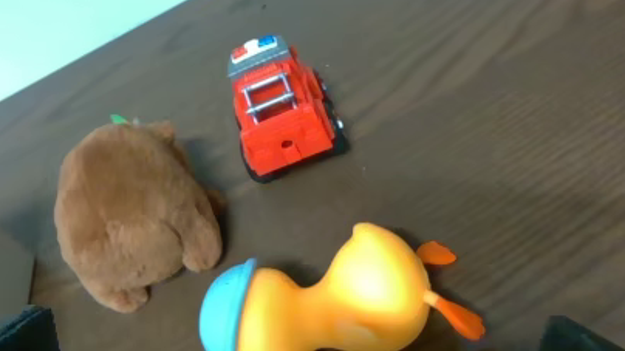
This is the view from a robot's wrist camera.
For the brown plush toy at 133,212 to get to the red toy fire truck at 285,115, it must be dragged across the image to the right.
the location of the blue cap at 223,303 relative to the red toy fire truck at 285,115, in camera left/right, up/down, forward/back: 3 cm to the left, 9 cm down and 6 cm back
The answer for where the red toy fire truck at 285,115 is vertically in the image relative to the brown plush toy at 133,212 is up.
